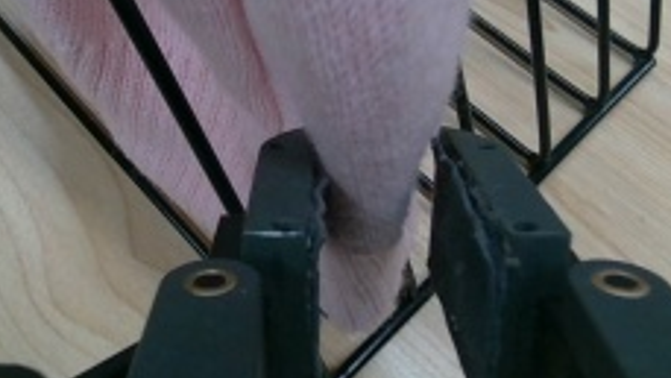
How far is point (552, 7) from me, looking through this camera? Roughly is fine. The distance from the camera to point (552, 7) is 9 inches.
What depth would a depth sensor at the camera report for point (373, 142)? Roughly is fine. Point (373, 142) has a depth from the camera of 3 inches.
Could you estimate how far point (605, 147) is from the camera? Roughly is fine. In camera coordinates, point (605, 147) has a depth of 8 inches.
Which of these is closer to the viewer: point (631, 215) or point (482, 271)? Between point (631, 215) and point (482, 271), the one that comes first in depth is point (482, 271).
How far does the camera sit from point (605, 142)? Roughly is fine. Along the camera's viewing axis, point (605, 142) is 8 inches out.
